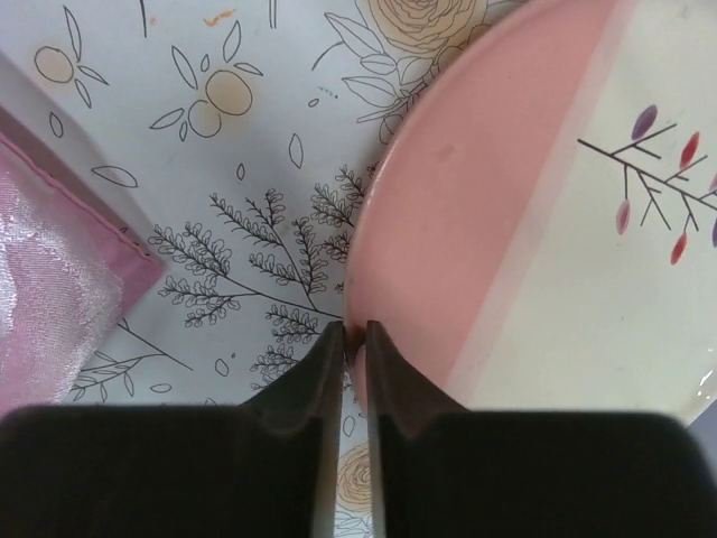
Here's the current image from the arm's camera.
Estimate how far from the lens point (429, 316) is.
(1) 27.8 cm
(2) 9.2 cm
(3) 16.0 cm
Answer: 3
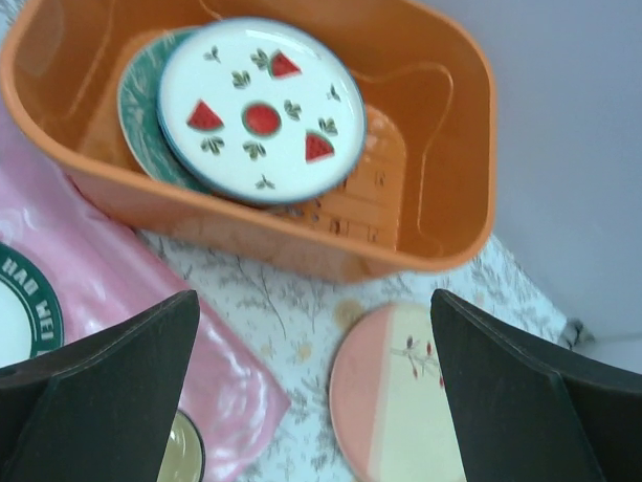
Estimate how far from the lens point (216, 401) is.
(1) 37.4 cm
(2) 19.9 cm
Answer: 1
